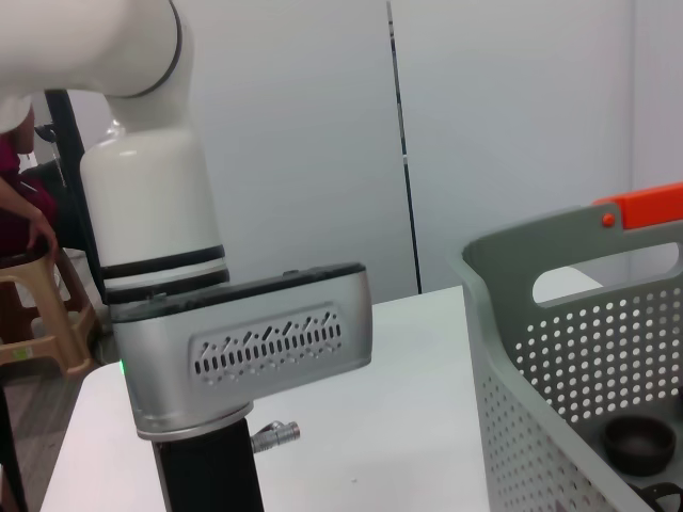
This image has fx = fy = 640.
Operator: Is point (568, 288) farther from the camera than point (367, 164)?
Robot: No.
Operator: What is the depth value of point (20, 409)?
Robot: 210 centimeters.
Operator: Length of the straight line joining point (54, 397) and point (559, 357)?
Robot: 204 centimeters.
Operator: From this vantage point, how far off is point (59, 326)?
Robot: 222 centimeters.
